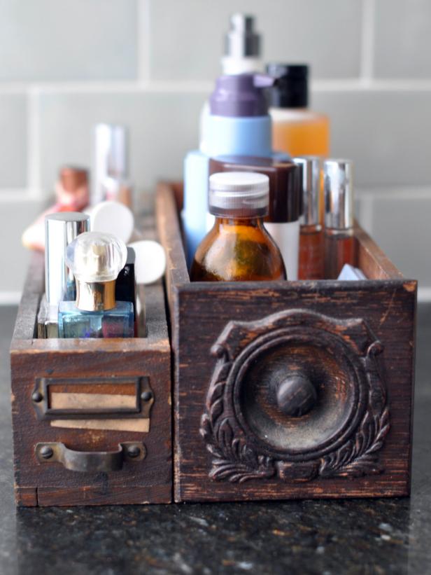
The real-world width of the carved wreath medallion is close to 92 mm.
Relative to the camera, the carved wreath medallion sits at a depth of 702 mm.
